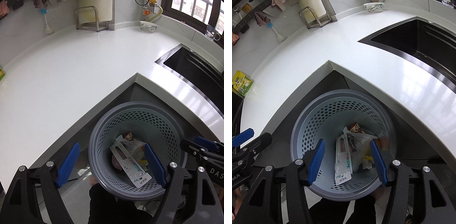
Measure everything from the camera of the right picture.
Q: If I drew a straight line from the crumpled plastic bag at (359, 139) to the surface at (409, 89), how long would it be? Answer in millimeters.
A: 310 mm
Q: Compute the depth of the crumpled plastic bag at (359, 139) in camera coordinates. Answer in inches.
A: 16.1 in
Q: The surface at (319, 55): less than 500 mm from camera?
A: yep
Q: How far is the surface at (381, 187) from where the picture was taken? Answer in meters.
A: 0.655 m
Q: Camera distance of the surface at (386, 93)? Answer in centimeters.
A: 14.8 cm
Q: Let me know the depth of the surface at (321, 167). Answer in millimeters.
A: 303 mm
